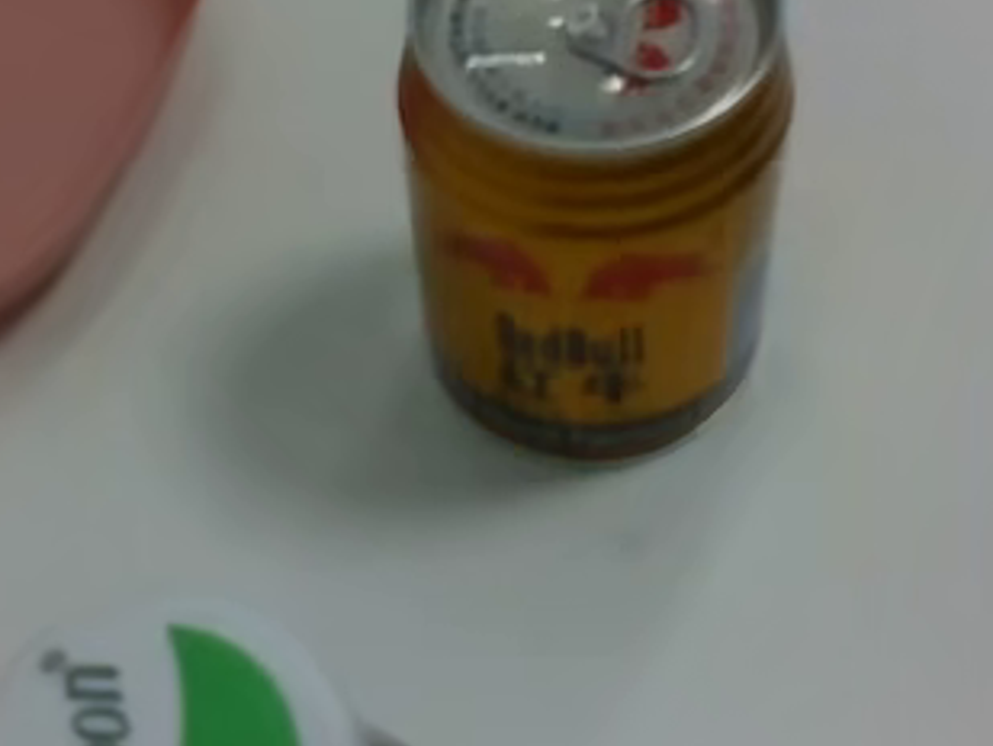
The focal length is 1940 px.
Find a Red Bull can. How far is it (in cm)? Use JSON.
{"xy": [602, 172], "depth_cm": 26.9}
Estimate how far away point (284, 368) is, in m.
0.357
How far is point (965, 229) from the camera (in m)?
0.370
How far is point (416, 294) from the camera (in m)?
0.368
